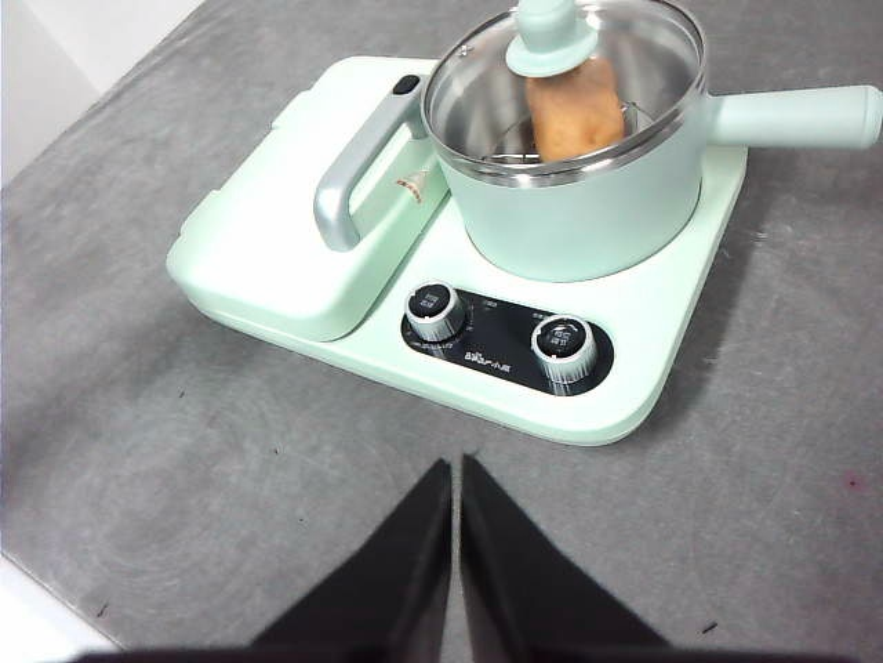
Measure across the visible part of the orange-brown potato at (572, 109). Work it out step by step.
Physical size ≈ 4.8 cm
Endpoints: (533, 117), (618, 100)
Apparent size = √((618 − 533)² + (117 − 100)²) = 87 px
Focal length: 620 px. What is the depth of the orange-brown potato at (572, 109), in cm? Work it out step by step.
Depth = focal length × physical size / apparent size = 620 × 4.8 / 87 = 34.2 cm
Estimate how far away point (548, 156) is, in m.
0.37
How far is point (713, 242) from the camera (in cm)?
36.5
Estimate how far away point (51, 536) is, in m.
0.44
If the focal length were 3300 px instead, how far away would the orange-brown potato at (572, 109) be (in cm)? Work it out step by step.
Depth = focal length × physical size / apparent size = 3300 × 4.8 / 87 = 182.1 cm
